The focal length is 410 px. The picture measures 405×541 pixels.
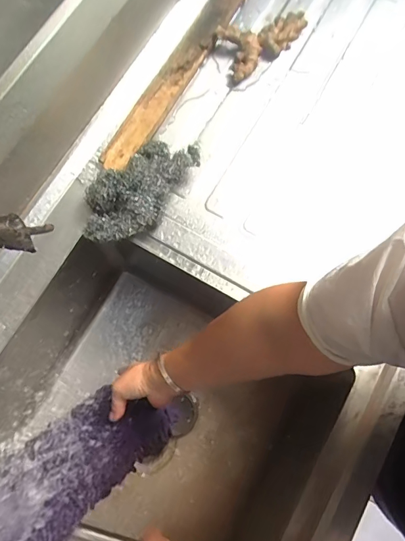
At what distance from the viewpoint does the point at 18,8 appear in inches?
18.43

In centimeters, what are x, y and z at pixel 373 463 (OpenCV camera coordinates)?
(20.9, 23.5, 50.3)

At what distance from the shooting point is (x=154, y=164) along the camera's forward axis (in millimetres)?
557

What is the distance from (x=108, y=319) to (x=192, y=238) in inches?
12.44

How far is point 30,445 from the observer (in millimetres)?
552

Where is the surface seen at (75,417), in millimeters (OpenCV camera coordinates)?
(-183, 212, 594)

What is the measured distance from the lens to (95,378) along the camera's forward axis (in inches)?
30.04

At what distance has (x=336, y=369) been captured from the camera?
364 mm

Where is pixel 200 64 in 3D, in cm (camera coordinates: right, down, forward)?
(-0.4, -32.8, 65.5)

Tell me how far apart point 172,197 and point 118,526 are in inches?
22.15

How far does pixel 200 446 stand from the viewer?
0.73 m

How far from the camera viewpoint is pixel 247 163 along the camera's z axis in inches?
19.63

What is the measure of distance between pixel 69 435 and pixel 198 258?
0.30 m

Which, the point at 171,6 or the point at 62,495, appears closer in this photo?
the point at 62,495

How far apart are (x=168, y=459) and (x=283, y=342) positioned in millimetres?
457

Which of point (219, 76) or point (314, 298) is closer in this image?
point (314, 298)

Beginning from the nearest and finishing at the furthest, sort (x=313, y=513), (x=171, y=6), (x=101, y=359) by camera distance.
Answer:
(x=313, y=513)
(x=171, y=6)
(x=101, y=359)

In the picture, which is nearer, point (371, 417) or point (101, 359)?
point (371, 417)

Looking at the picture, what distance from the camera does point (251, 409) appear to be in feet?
2.30

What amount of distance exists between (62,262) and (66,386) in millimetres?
294

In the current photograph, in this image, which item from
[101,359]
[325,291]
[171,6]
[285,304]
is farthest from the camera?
[101,359]

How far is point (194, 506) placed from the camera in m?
0.69

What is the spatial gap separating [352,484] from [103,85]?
0.64 m
